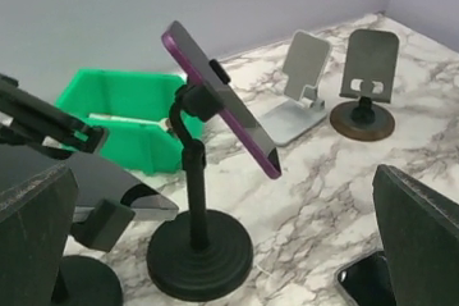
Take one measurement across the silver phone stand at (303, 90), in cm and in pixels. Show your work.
True size ≈ 15.5 cm
Edge pixels: (280, 146), (324, 40)
Size in the image = √((324 − 280)² + (146 − 40)²) = 115 px
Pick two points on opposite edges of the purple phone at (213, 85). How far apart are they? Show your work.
True size ≈ 14.6 cm
Edge pixels: (168, 29), (280, 169)
Size in the image = √((280 − 168)² + (169 − 29)²) = 179 px
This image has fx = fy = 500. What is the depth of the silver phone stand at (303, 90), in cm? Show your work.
Distance = focal length × true size / size in the image = 500 × 15.5 / 115 = 67.4 cm
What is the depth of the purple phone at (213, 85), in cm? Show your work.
Distance = focal length × true size / size in the image = 500 × 14.6 / 179 = 40.8 cm
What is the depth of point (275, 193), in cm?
61.2
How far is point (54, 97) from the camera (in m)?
0.757
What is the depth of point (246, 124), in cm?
40.4
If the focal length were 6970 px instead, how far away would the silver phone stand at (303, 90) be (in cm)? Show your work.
Distance = focal length × true size / size in the image = 6970 × 15.5 / 115 = 939.4 cm
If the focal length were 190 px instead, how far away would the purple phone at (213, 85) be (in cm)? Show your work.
Distance = focal length × true size / size in the image = 190 × 14.6 / 179 = 15.5 cm
